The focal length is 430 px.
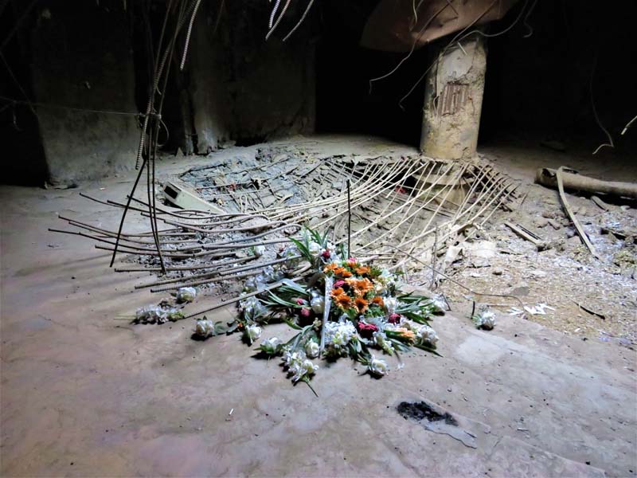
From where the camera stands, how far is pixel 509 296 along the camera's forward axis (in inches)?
100

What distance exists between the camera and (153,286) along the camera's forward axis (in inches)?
71.6

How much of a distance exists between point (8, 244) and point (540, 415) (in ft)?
8.35

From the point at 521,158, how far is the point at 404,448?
14.1 ft

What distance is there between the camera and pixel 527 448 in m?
1.05

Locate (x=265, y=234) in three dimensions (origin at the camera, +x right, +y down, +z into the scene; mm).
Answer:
(-268, -22, 2186)

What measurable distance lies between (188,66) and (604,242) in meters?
3.93

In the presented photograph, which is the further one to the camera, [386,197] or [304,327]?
[386,197]

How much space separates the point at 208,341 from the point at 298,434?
21.5 inches

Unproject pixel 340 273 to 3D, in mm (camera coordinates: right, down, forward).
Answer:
(86, 136, 1700)

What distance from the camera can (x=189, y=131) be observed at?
14.6ft

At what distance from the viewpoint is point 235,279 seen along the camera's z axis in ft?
6.29

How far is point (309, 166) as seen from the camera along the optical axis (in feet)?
13.8

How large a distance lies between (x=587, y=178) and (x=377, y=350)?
3.28 metres

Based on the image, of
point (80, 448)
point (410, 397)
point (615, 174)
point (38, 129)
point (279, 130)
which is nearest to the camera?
point (80, 448)

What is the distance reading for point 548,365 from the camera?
1494 millimetres

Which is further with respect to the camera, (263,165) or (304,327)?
(263,165)

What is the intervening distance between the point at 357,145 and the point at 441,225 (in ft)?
5.86

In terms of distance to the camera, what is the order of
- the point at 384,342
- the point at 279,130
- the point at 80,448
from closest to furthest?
the point at 80,448
the point at 384,342
the point at 279,130

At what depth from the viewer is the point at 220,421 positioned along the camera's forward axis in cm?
111

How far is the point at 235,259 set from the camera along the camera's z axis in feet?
6.72

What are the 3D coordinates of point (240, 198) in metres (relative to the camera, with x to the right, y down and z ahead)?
(-0.65, -0.34, 3.64)
